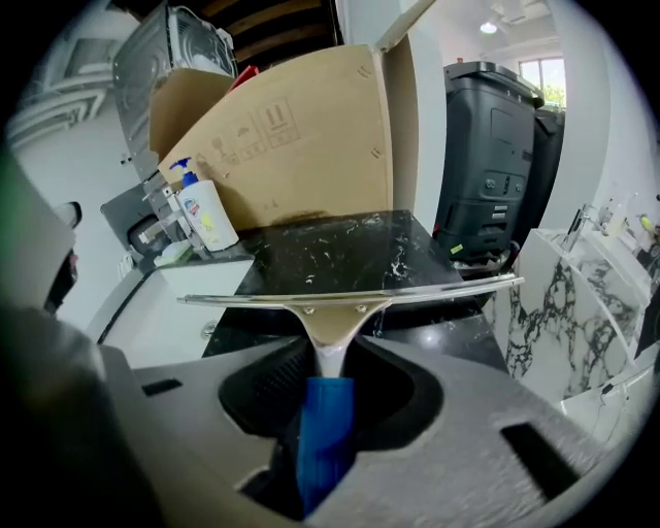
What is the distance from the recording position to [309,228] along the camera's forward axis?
0.296 metres

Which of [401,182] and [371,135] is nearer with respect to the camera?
[371,135]

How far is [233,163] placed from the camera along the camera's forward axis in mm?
233

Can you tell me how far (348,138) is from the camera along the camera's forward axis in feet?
0.677

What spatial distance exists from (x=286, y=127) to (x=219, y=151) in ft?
0.451

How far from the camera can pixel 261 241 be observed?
0.294 meters

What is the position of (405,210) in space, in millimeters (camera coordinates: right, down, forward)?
(155, -102, 297)

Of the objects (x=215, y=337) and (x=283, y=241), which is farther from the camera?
(x=283, y=241)

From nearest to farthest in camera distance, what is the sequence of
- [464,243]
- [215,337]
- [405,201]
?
[215,337] < [405,201] < [464,243]

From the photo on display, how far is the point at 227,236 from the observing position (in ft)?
0.961

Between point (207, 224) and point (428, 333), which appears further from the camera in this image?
point (207, 224)

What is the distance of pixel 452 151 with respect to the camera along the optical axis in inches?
18.63

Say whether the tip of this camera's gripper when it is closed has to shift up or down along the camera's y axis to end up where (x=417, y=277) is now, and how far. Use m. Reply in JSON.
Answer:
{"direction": "up", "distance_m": 0.032}

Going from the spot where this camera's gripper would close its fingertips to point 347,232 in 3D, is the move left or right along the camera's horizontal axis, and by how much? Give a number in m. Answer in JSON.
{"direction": "right", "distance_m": 0.034}

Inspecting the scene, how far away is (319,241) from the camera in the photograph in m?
0.255

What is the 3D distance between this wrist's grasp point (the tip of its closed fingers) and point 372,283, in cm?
8.9

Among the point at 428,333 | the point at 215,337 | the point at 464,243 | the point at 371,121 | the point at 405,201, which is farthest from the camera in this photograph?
the point at 464,243

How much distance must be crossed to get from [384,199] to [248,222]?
12.20 inches

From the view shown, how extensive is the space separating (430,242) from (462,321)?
0.126 metres

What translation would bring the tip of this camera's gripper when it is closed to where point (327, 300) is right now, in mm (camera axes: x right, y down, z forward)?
(4, -20, 18)

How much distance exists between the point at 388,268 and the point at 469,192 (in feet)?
2.246

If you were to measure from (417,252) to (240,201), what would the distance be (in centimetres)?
34.9

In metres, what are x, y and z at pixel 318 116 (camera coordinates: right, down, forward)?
(-0.019, -0.213, 0.180)

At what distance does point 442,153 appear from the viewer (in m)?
0.362

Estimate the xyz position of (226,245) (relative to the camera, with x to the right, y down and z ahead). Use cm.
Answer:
(-22.8, -3.1, 30.0)

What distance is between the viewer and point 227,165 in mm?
235

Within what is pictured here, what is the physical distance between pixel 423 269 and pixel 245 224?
1.232ft
